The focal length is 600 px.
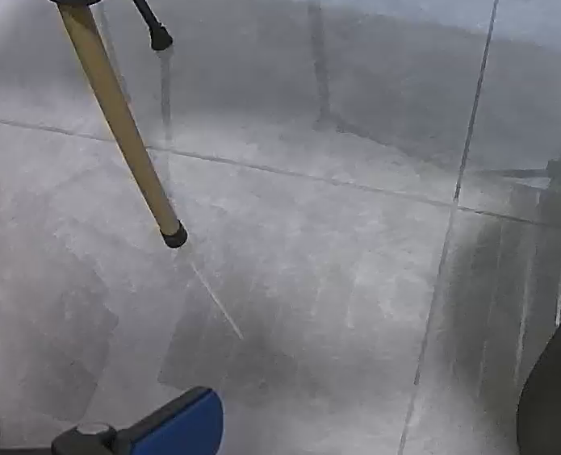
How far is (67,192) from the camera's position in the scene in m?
0.646

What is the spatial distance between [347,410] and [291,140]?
0.947 feet

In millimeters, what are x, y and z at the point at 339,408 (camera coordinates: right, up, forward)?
(46, -150, 484)

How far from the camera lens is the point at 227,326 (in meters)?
0.537

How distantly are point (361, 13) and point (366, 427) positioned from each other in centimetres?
50.5

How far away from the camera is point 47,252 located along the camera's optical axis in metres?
0.609

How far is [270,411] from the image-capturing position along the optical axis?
49.1cm

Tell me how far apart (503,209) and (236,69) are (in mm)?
351

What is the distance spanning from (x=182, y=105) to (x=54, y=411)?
362mm

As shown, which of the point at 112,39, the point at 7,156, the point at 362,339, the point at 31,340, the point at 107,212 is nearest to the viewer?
the point at 362,339

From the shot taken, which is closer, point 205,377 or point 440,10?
point 205,377

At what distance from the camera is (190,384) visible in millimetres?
514

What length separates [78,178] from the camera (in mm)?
652

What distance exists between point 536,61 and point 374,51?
0.194 meters

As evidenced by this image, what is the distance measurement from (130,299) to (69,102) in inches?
11.79

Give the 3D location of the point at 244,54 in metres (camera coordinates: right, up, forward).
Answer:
(-0.048, 0.208, 0.712)

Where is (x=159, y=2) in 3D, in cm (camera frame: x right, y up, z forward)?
(-18.1, 31.2, 79.6)

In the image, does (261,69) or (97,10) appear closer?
(261,69)

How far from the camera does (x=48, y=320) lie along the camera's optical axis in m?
0.568

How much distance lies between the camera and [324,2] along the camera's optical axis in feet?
2.442

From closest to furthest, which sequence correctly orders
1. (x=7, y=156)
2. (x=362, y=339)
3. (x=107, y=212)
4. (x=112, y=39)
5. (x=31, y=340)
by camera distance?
(x=362, y=339)
(x=31, y=340)
(x=107, y=212)
(x=7, y=156)
(x=112, y=39)

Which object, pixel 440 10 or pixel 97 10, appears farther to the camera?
pixel 97 10

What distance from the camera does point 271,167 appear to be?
61.9 cm
